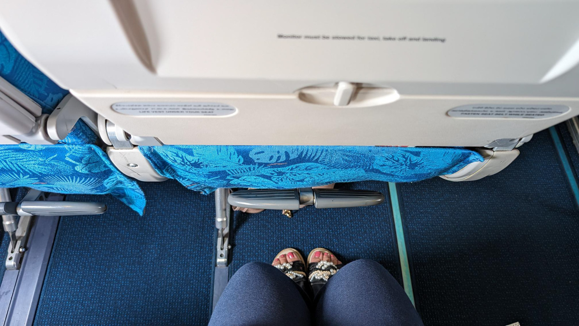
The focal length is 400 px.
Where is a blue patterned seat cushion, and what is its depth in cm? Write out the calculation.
Location: (301, 164)
Edges: (153, 166), (482, 159)
Size in the image = √((482 - 153)² + (166 - 159)²) = 329 px
Real size ≈ 47.2 cm
Distance from the camera = focal length × real size / size in the image = 400 × 47.2 / 329 = 57.4 cm
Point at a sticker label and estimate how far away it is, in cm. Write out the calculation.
Location: (174, 109)
Edges: (112, 107), (237, 110)
Size in the image = √((237 - 112)² + (110 - 107)²) = 125 px
Real size ≈ 12.3 cm
Distance from the camera = focal length × real size / size in the image = 400 × 12.3 / 125 = 39.4 cm
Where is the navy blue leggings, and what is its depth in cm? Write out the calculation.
Location: (327, 308)
Edges: (219, 299), (409, 299)
Size in the image = 409 - 219 = 190 px
Real size ≈ 28.8 cm
Distance from the camera = focal length × real size / size in the image = 400 × 28.8 / 190 = 60.6 cm
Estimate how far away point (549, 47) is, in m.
0.325
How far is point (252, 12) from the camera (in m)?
0.307
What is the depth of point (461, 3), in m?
0.303
